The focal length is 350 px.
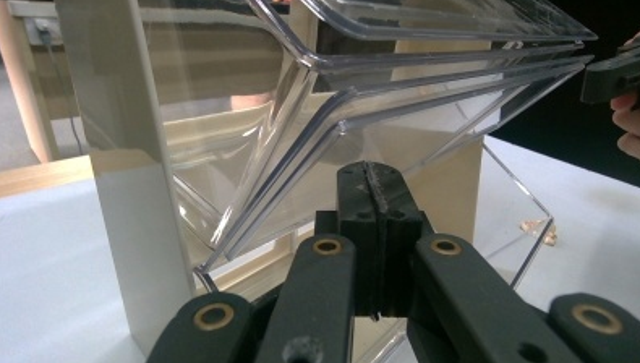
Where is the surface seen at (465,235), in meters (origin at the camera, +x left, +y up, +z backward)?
(-0.140, -0.052, -0.331)

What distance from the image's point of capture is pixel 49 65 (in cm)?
128.6

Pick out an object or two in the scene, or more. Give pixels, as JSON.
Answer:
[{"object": "slanted clear bin wall", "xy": [375, 114]}]

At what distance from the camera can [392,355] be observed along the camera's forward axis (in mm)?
239

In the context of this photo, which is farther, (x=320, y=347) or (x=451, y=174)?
(x=451, y=174)

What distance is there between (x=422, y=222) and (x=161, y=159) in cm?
8.3

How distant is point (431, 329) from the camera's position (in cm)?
7.1

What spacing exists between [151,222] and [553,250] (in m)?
0.396

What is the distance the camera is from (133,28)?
0.102 m

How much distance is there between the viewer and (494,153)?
603 mm

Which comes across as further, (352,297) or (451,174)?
(451,174)

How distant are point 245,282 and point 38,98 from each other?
149.0 cm

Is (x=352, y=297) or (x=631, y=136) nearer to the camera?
(x=352, y=297)

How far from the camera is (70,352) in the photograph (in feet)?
0.714

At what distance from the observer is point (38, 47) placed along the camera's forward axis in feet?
4.097

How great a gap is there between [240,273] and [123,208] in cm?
14.0

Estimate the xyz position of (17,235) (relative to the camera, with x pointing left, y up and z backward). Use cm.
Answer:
(25.8, -4.6, -30.2)

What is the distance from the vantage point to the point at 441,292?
0.062 meters
